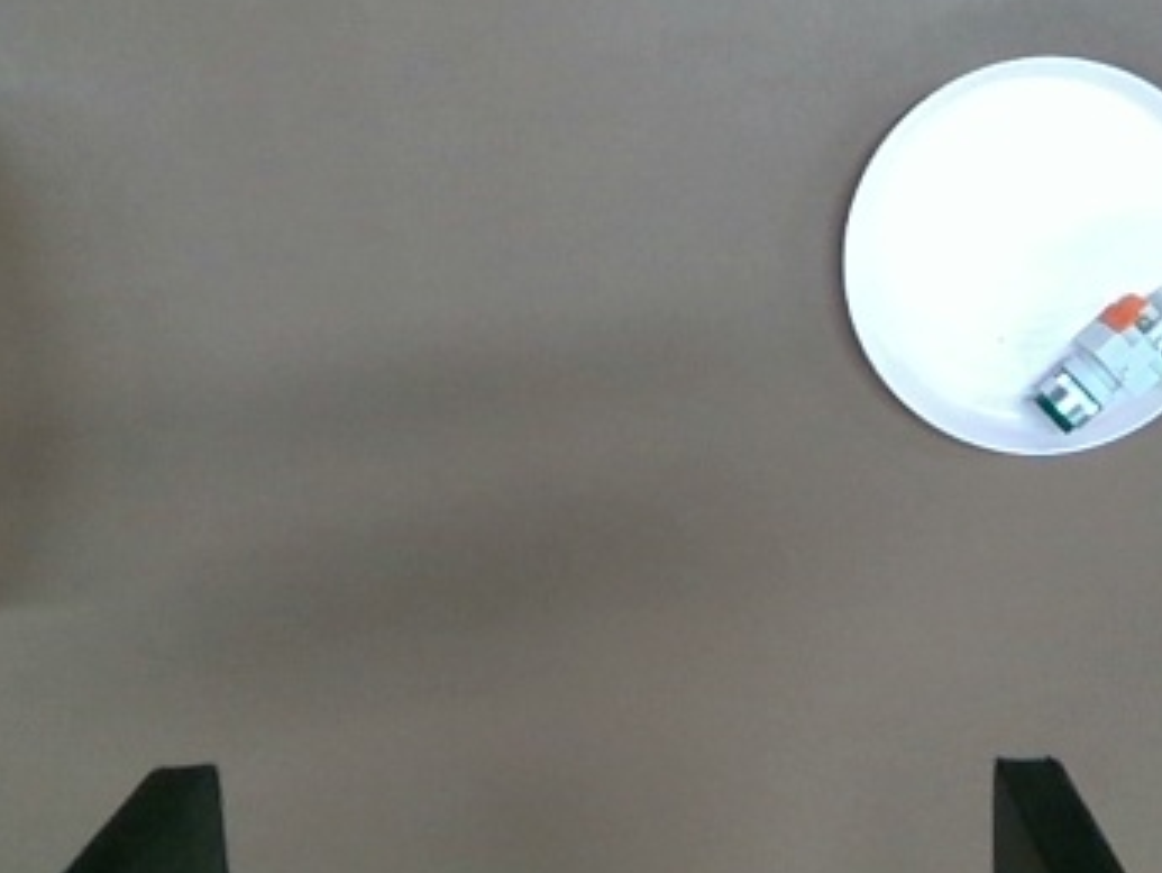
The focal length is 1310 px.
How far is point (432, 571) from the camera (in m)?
0.648
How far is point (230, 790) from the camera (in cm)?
66.8
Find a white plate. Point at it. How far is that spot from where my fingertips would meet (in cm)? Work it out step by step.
Where the fingertips would meet: at (609, 787), depth ≈ 16.4 cm
White plate: at (1042, 190), depth ≈ 60.8 cm
Forward = object depth − fingertip depth = 60.8 − 16.4 = 44.4 cm
Right of the fingertips ≈ 17.2 cm
Down from the fingertips ≈ -11.6 cm
Distance = √(forward² + right² + down²) = √(44.4² + 17.2² + (-11.6)²) = 49.0 cm
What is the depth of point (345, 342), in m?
0.633
